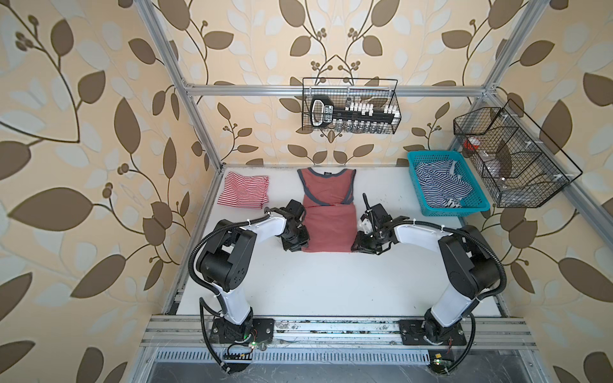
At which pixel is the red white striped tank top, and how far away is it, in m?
(238, 190), 1.112 m
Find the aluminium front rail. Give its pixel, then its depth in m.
(290, 333), 0.764 m
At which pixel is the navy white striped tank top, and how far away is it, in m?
(441, 186), 1.106 m
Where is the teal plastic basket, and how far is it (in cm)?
(444, 185), 110.3 cm
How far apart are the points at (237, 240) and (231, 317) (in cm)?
23.4
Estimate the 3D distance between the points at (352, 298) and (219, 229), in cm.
62.6
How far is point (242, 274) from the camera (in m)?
0.507
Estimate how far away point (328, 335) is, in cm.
75.1
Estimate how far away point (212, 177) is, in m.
1.246
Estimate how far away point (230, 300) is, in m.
0.555
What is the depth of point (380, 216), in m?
0.777
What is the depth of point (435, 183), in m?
1.111
